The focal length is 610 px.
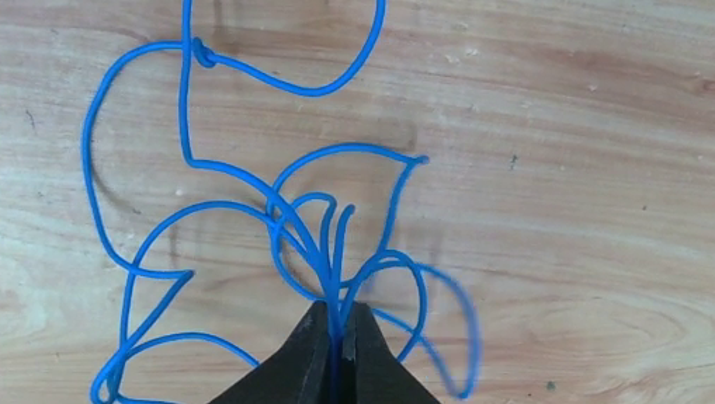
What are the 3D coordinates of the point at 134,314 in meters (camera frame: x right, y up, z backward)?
(-0.068, -0.035, -0.183)

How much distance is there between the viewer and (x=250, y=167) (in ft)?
0.564

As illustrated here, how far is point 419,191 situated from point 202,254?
6.6 cm

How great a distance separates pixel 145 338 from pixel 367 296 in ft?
0.230

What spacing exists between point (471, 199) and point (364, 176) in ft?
0.108

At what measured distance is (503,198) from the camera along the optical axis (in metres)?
0.180

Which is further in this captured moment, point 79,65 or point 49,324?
point 49,324

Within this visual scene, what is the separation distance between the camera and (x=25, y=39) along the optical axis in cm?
15.7

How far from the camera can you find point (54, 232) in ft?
0.569

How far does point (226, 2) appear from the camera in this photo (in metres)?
0.158

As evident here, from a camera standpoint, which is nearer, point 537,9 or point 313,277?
point 537,9

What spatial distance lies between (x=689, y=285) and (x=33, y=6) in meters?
0.209

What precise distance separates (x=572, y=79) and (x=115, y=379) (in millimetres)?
166

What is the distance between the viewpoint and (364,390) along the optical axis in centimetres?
8.6

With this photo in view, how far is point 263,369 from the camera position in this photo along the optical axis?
9.6 centimetres

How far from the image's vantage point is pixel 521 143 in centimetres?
17.5

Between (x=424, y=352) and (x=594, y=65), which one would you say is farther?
(x=424, y=352)

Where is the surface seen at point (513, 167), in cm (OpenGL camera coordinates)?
(4.6, 1.0, -17.7)

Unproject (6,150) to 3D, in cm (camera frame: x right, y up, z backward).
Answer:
(-9.5, 1.4, -16.5)

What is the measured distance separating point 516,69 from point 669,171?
59 mm

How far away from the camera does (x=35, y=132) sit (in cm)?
16.5
